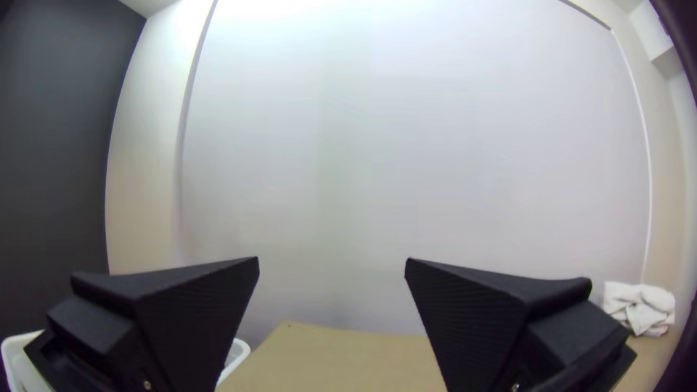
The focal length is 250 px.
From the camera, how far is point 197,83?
0.71m

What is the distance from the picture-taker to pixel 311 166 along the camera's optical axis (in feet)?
2.10

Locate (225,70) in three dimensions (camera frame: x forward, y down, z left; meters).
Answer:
(0.687, -0.428, 0.345)

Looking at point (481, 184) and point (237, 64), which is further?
point (237, 64)

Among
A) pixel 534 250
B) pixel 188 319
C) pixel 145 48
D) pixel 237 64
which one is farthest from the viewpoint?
pixel 145 48

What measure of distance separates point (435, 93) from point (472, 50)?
205 millimetres

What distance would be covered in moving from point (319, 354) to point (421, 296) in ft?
1.50

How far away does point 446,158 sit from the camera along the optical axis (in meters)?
0.58

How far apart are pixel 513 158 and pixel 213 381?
2.412 feet

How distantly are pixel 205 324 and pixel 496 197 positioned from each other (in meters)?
0.68

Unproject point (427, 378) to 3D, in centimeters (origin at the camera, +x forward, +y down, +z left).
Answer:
(34.8, 32.5, -17.6)

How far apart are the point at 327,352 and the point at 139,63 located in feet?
4.42

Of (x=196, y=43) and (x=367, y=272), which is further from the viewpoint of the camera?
(x=196, y=43)

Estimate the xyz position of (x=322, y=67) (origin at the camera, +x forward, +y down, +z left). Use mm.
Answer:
(629, -371, 23)

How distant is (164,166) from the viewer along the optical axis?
73.2cm

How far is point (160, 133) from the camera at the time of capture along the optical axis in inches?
28.95

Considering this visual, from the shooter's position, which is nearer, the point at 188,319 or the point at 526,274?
the point at 188,319

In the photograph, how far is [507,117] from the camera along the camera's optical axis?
53.6 centimetres

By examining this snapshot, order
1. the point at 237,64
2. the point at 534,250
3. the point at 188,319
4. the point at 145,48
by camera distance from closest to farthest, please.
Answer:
the point at 188,319, the point at 534,250, the point at 237,64, the point at 145,48

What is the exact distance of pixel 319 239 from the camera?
0.64 m

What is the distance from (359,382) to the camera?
35.4 cm

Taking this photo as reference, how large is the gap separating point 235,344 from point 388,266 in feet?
1.38

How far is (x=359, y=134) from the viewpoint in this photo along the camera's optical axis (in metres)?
0.62
